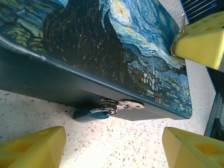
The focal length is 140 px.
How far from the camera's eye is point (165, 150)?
0.291 feet

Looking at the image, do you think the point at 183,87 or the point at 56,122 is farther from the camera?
the point at 183,87

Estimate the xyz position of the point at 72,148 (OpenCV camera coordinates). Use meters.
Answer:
(-0.036, 0.059, 0.125)

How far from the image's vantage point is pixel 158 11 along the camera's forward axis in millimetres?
148

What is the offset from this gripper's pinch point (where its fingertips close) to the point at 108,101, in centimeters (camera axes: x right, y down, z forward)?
(-0.4, -2.1, 1.1)

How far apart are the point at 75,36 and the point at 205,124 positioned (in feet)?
1.484

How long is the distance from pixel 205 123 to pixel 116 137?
35.2 cm

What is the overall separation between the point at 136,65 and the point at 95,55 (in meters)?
0.035

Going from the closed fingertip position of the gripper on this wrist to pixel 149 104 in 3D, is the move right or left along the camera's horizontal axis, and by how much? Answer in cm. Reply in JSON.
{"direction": "right", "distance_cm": 2.6}

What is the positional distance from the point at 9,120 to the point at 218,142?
5.21 inches

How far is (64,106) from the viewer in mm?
130

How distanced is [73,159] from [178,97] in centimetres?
11.3

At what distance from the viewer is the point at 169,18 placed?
16.5 cm

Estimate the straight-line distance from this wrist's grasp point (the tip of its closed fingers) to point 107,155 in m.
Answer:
0.070

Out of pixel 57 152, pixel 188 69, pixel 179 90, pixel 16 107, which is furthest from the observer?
pixel 188 69

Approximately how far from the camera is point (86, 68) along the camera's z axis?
66 mm

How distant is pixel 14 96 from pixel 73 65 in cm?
7.6

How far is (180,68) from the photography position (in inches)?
5.91

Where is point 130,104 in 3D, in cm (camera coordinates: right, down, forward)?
(1.3, 1.5, 9.6)

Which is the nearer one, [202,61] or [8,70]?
[8,70]

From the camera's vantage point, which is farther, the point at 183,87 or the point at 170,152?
the point at 183,87

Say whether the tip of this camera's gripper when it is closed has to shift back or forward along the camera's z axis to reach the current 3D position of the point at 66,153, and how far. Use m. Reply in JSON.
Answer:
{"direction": "forward", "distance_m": 0.027}

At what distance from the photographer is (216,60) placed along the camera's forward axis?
11.7 centimetres

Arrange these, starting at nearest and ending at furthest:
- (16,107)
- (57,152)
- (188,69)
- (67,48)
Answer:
1. (67,48)
2. (57,152)
3. (16,107)
4. (188,69)

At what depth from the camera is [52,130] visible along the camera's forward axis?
0.268ft

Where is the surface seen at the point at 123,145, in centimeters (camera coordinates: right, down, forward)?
(1.4, 7.6, 16.6)

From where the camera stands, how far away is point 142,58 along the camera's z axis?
10.3cm
